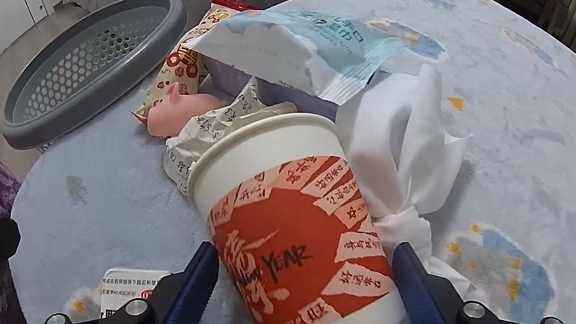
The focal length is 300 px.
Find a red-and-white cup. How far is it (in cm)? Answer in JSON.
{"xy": [277, 196], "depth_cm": 9.3}
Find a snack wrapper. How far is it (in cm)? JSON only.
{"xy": [210, 127], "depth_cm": 14.6}
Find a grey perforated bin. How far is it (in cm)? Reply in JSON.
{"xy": [105, 54], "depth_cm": 36.4}
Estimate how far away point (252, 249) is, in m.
0.092
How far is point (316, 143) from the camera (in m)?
0.105
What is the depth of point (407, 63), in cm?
24.1
